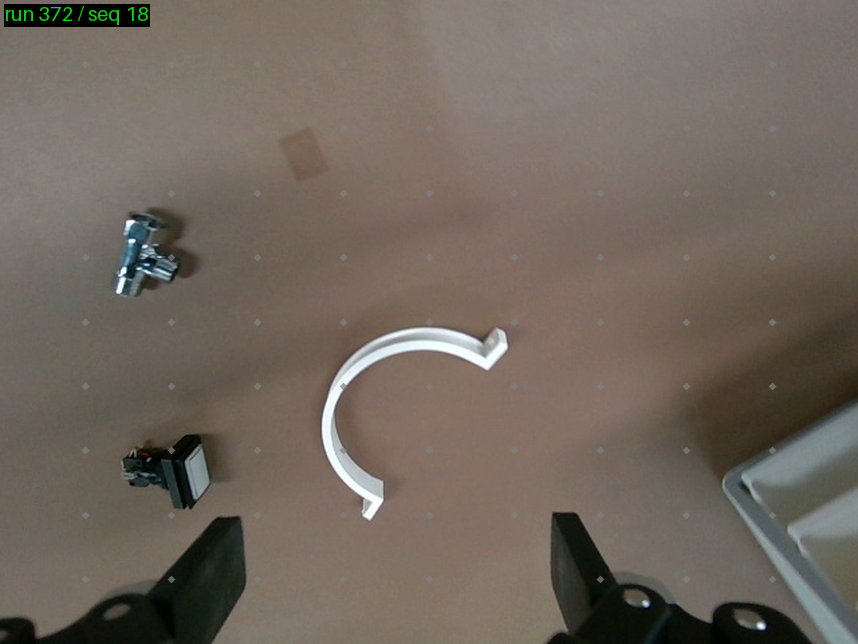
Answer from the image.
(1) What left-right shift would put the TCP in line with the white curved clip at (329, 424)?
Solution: Left by 2.8 in
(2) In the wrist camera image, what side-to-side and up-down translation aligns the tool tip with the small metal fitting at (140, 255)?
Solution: Left by 7.4 in / up by 3.7 in
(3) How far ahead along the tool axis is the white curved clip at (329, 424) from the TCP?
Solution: 9.5 in
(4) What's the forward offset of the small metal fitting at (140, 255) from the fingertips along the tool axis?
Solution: 7.6 in
